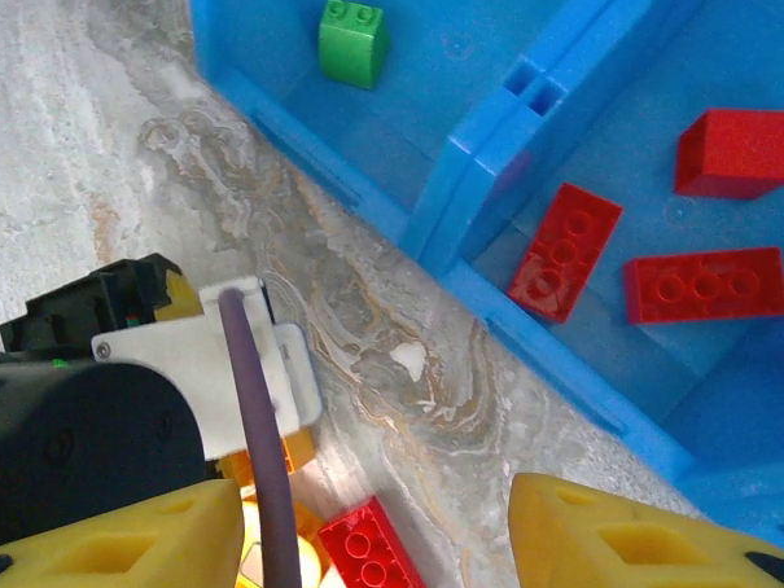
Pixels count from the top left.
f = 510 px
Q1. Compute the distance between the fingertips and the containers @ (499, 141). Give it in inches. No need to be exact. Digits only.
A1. 5

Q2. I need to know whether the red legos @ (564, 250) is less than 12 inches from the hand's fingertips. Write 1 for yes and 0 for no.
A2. 1

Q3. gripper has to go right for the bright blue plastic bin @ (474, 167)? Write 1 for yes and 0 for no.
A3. 1

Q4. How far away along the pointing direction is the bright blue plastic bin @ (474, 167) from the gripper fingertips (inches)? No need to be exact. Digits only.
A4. 4

